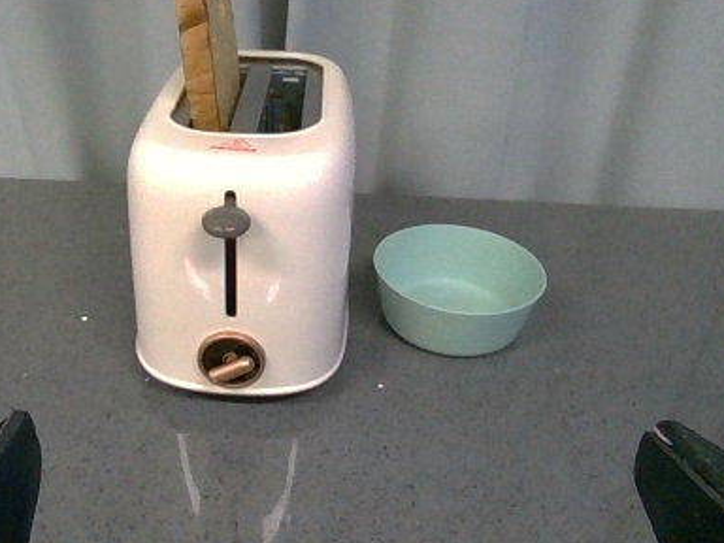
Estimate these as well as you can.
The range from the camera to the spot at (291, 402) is 18 inches.
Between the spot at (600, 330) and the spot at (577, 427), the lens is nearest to the spot at (577, 427).
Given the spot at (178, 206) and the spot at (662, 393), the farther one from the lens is the spot at (662, 393).
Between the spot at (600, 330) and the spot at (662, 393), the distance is 3 inches.
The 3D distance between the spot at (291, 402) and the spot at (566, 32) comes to 16 inches.
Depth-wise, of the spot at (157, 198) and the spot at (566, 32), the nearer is the spot at (157, 198).
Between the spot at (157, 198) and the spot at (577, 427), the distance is 11 inches.
